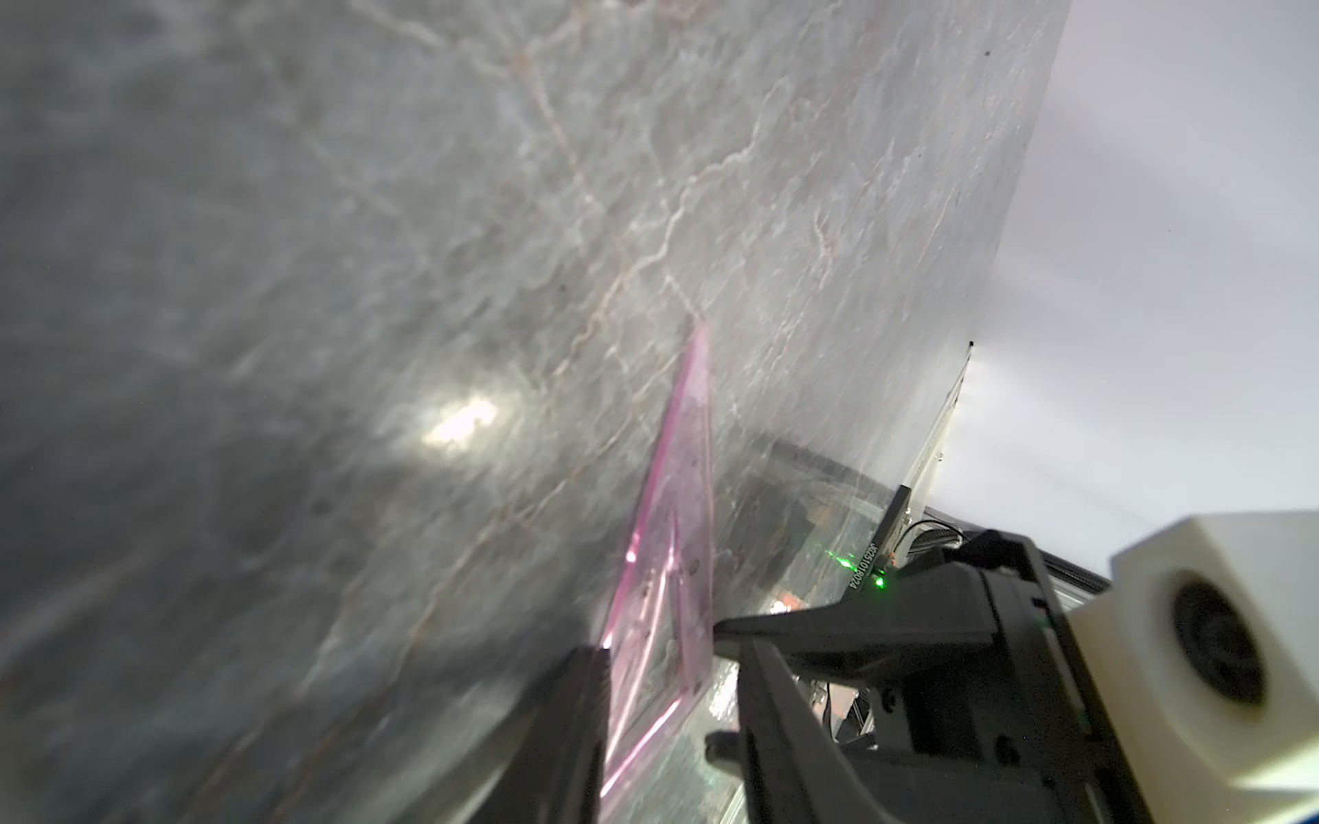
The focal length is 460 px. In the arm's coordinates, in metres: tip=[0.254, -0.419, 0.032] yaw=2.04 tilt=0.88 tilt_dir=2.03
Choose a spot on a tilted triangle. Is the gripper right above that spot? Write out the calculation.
Tilted triangle: pixel (679, 513)
Where the gripper would land: (619, 631)
Gap right in the image ≈ 0.020 m
Gap up in the image ≈ 0.018 m
Image right, in the arm's axes = (cos(yaw), sin(yaw)) = (cos(2.04), sin(2.04)) = (-0.452, 0.892)
Image up, in the arm's axes = (-sin(yaw), cos(yaw)) = (-0.892, -0.452)
Move = gap right * image right + gap up * image up = 0.020 * (-0.452, 0.892) + 0.018 * (-0.892, -0.452) = (-0.025, 0.010) m
New position = tip + move = (0.254, -0.419) + (-0.025, 0.010) = (0.229, -0.409) m
Distance to move = sqrt((-0.025)^2 + 0.010^2) = 0.027 m
Lined up (within 0.02 m)? 0.027 >= 0.02, so no
